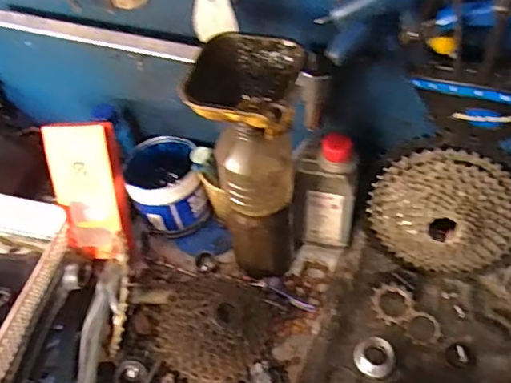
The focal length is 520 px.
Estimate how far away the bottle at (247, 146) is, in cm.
54.0
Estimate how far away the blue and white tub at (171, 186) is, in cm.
69.8
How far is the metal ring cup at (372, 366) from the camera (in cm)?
58.6
